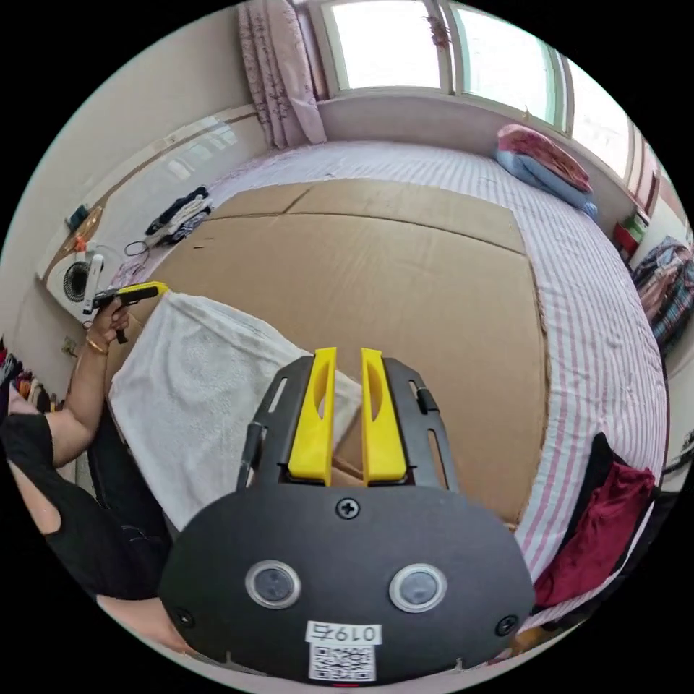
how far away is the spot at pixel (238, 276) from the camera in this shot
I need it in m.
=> Around 0.405 m.
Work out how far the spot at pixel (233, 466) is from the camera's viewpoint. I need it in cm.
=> Approximately 22.2 cm.
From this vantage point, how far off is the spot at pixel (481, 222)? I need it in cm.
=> 39.9 cm or so.
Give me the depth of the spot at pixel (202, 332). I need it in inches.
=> Looks like 13.0 in.
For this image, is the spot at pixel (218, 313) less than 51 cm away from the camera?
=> yep
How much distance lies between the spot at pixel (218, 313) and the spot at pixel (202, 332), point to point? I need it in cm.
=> It comes to 5.1 cm.
